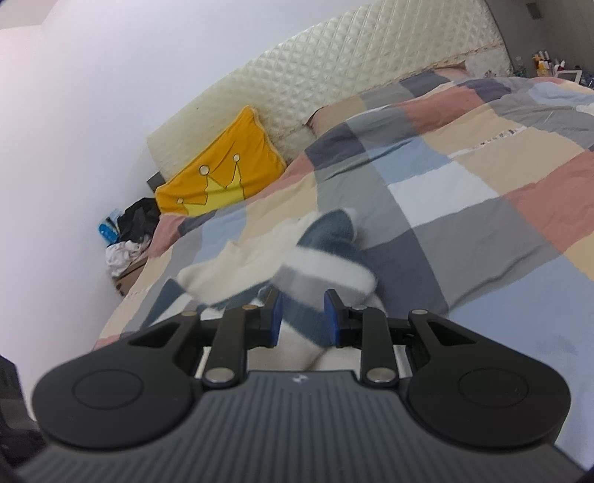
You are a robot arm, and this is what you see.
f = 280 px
Query: What's the z-distance of the surface at column 272, row 171 from the camera?
Result: 1038 millimetres
Query: Depth of the surface at column 211, row 285 from the viewer?
Result: 530 millimetres
Query: Can you estimate how far the surface at column 511, row 326 is from the surface at column 365, row 172?
Result: 540 millimetres
Query: How far from the camera would you say the surface at column 140, row 226 is?
Result: 1265 millimetres
Query: I'd like to know which is nearer the camera: the surface at column 441, row 306 or the surface at column 511, row 326.
Result: The surface at column 511, row 326
Query: Kindly provide the distance between the surface at column 441, row 306 and the surface at column 211, row 285.
Result: 431 millimetres
